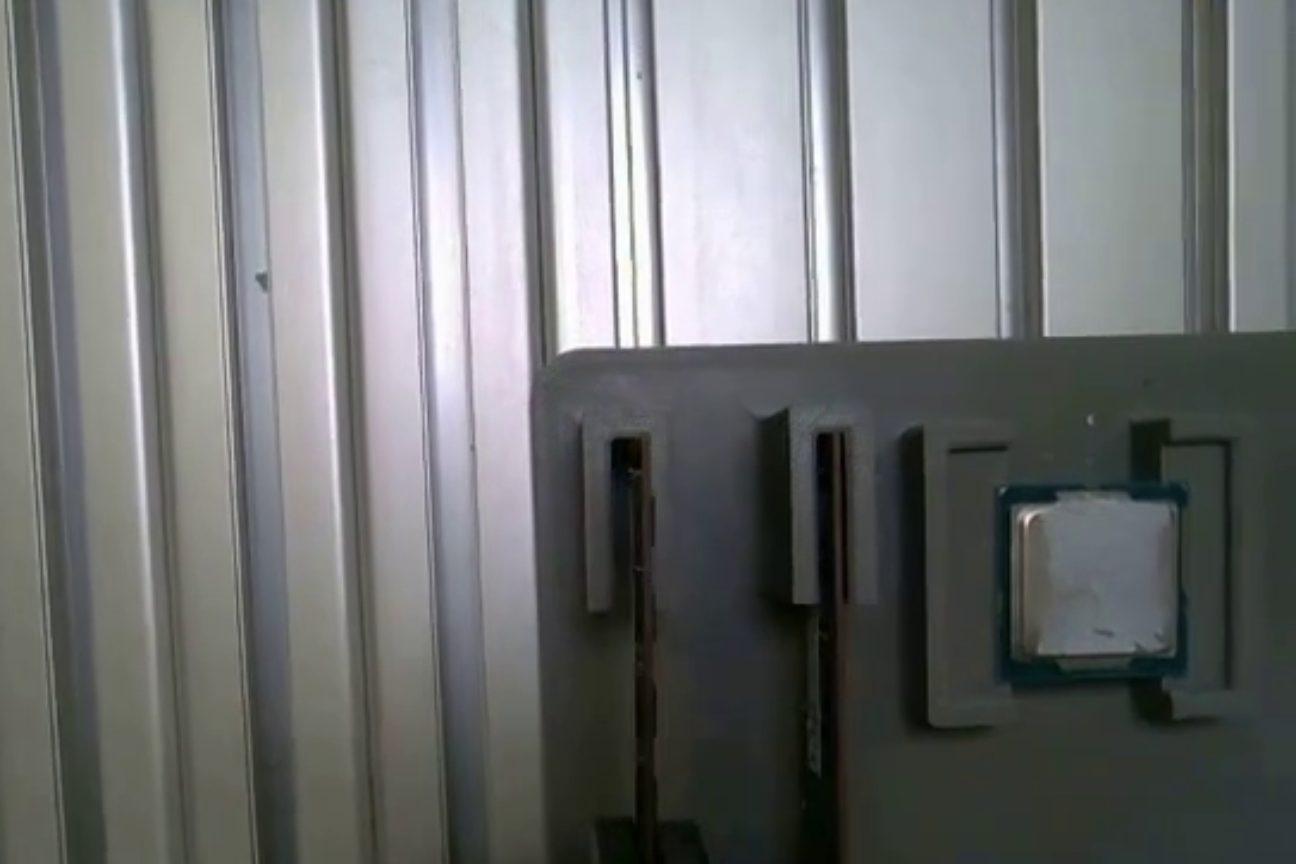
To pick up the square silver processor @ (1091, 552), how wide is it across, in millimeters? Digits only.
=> 32
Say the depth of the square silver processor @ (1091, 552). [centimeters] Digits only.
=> 17.6
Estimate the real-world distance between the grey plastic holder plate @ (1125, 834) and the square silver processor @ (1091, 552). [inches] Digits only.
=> 2.4
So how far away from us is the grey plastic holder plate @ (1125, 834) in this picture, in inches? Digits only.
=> 7.5
